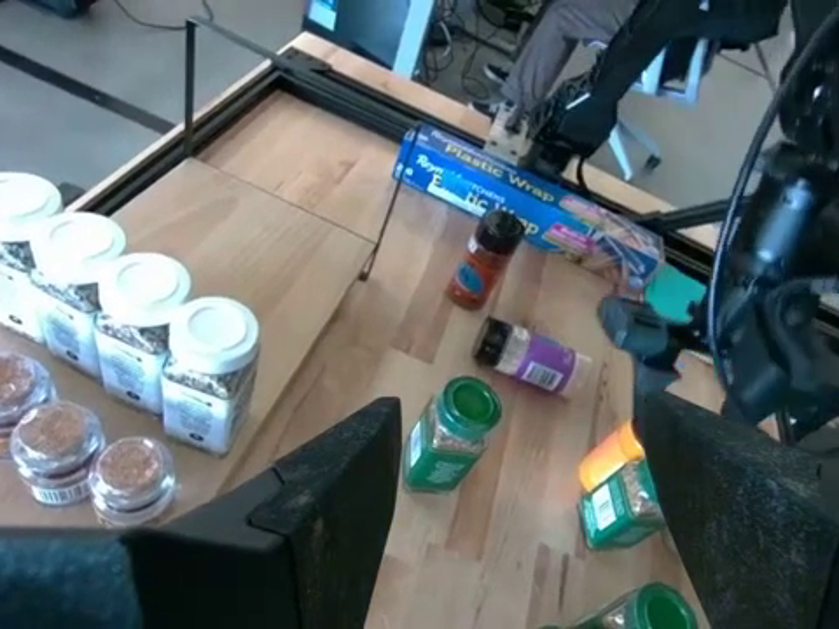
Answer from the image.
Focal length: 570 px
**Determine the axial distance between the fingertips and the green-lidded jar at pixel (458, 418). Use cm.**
approximately 24.1 cm

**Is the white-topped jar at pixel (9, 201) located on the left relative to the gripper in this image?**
yes

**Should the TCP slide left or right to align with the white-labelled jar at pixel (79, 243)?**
left

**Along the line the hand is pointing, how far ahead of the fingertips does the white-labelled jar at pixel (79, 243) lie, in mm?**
approximately 207 mm

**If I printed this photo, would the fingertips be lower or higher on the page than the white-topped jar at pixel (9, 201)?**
lower

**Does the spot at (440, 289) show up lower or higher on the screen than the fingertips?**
higher

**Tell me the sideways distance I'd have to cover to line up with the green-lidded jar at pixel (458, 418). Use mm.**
left 15 mm

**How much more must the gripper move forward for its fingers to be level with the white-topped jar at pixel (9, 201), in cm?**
approximately 21.6 cm

